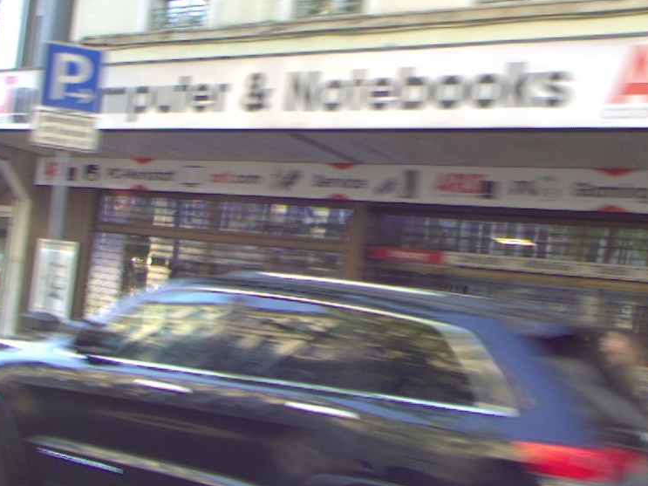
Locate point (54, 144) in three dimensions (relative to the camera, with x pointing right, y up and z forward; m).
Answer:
(-2.52, 0.87, 8.20)

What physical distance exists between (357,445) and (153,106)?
22.3 feet

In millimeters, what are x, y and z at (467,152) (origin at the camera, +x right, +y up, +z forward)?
(1474, 888, 8912)

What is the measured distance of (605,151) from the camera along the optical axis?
802cm

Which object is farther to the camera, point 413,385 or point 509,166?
point 509,166

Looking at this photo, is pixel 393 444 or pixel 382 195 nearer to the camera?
pixel 393 444

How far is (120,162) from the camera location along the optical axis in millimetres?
12484

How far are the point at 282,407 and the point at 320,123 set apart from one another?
4940 mm

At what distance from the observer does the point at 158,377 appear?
4.46 m

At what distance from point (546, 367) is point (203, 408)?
1.71 metres

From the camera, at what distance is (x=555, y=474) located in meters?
3.43

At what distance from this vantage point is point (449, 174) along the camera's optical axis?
9734mm

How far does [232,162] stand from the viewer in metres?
11.4

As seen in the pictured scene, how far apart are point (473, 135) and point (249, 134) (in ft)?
8.39

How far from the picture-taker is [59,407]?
483cm

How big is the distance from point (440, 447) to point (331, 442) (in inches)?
20.8

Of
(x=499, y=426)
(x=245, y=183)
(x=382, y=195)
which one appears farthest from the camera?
(x=245, y=183)

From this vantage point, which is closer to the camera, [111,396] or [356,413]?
[356,413]

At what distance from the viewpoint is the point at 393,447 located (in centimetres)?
372

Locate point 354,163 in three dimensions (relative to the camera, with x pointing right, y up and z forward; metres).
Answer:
(0.37, 0.90, 10.38)

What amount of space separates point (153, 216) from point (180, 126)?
2817 millimetres

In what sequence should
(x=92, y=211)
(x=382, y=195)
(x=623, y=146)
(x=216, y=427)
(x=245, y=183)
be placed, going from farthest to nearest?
(x=92, y=211) > (x=245, y=183) > (x=382, y=195) > (x=623, y=146) > (x=216, y=427)

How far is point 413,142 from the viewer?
28.4 ft
